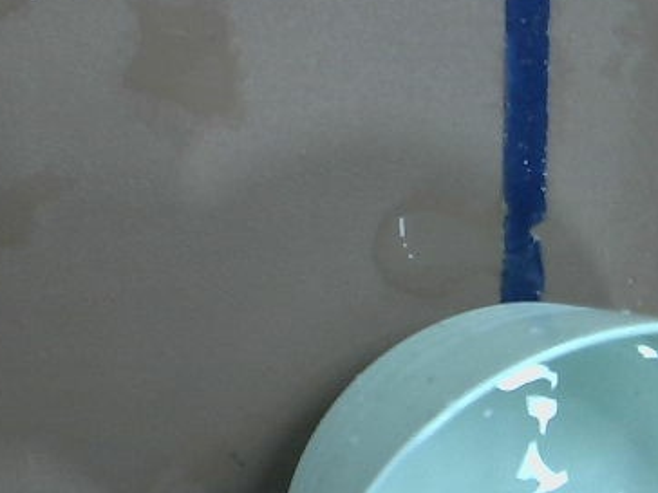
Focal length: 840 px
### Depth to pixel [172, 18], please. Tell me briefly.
About 16 cm.

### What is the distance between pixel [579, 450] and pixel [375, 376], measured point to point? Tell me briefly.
Around 5 cm, point to point.

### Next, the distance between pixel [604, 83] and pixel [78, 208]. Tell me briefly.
~11 cm

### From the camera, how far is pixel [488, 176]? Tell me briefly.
It's about 18 cm away.

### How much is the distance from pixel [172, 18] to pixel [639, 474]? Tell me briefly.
My estimate is 14 cm.

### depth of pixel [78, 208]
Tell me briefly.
The depth is 16 cm.

